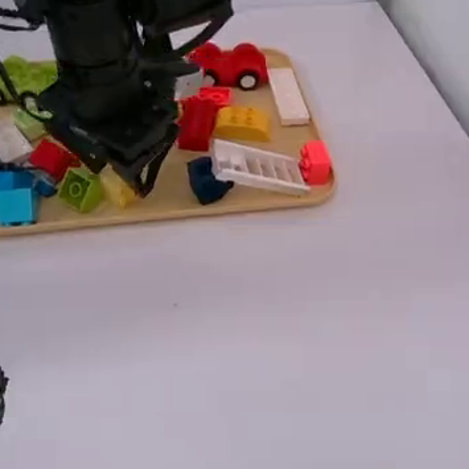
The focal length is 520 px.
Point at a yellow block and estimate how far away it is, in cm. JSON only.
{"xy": [238, 122], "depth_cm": 55.9}
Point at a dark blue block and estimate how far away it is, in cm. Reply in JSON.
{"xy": [209, 190], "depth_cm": 48.7}
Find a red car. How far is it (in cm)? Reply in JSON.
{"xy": [241, 66], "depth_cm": 61.6}
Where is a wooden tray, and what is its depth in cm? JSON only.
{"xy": [173, 201], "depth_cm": 50.5}
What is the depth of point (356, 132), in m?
0.59
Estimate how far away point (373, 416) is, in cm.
37.6
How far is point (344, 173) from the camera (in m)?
0.55
